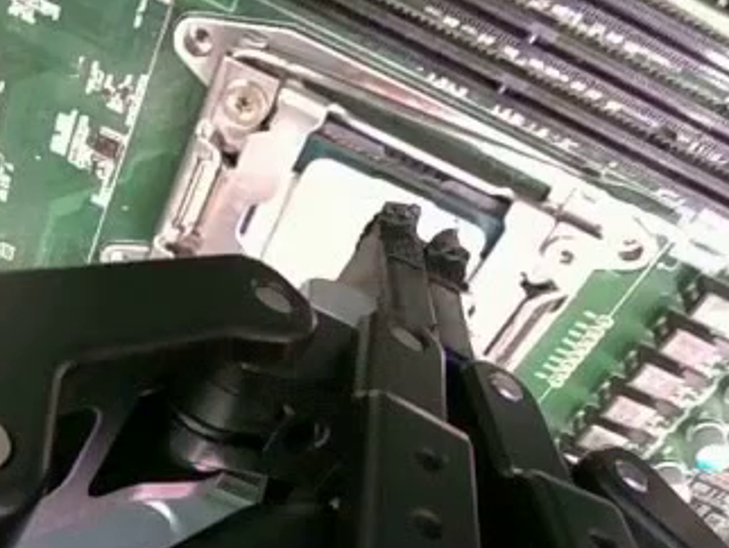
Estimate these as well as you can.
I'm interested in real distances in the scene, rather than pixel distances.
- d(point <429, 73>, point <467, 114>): 11 millimeters
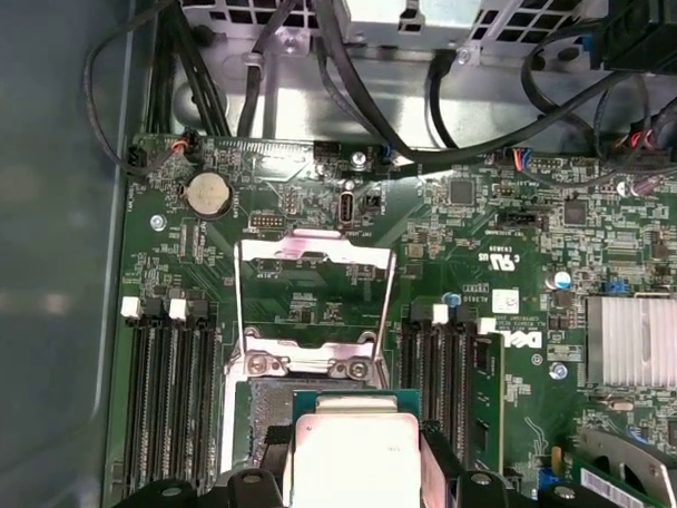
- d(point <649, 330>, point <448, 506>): 155 millimeters
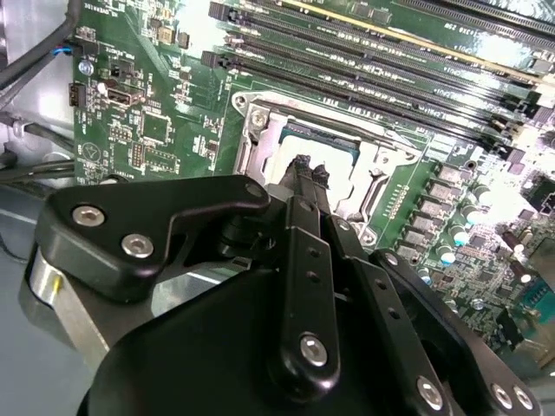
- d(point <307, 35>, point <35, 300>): 149 millimeters
